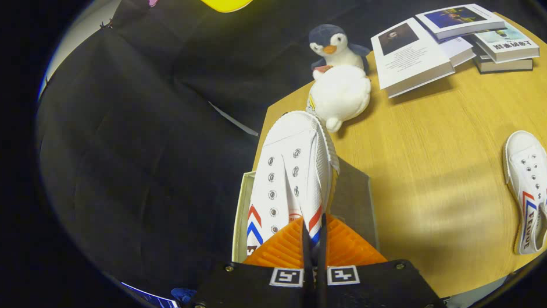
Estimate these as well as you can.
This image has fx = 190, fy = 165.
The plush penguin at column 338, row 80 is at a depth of 395 mm.
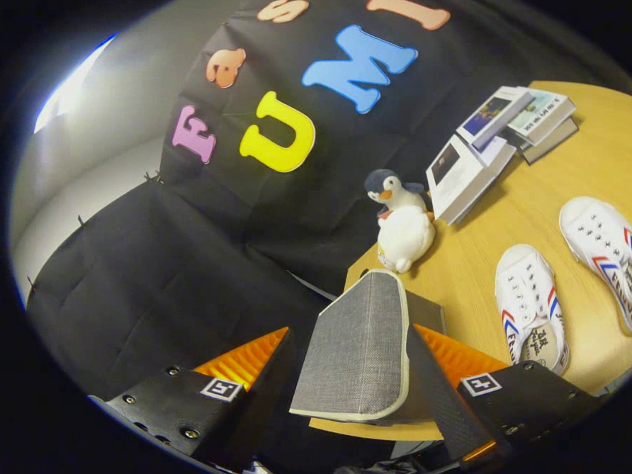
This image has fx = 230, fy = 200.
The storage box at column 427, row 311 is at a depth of 333 mm.
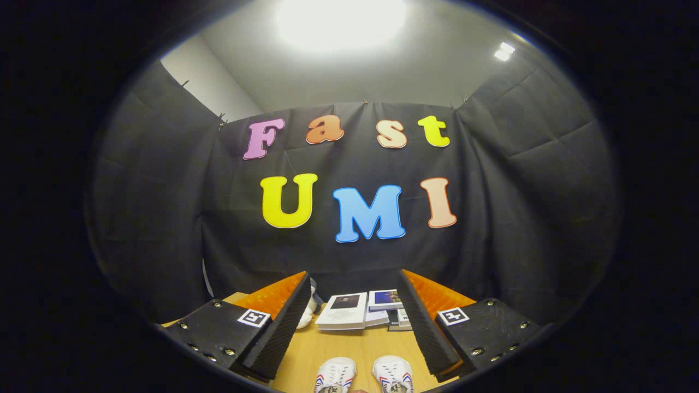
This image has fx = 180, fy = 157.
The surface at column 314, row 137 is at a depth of 1038 mm.
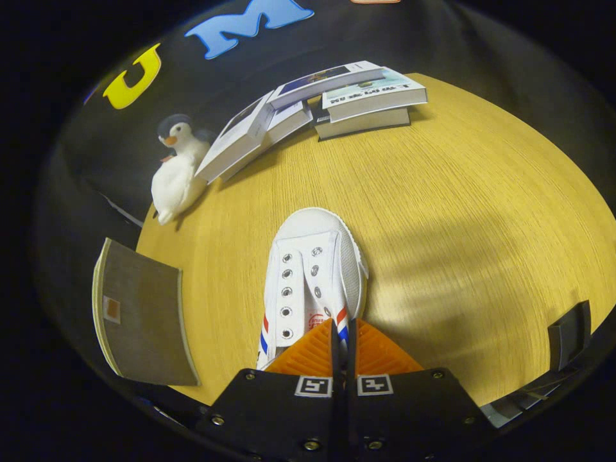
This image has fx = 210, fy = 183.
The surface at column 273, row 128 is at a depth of 342 mm.
